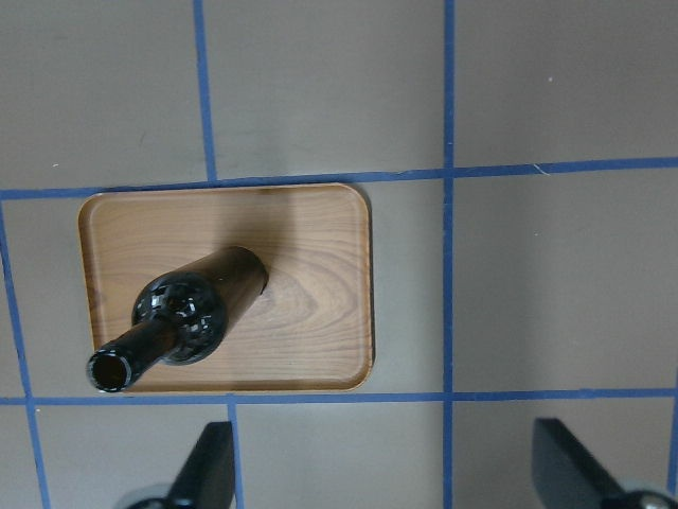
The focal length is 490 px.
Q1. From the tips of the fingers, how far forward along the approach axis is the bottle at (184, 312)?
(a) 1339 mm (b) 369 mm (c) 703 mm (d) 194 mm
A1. d

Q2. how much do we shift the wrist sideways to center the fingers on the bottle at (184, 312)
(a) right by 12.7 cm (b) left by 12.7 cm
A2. b

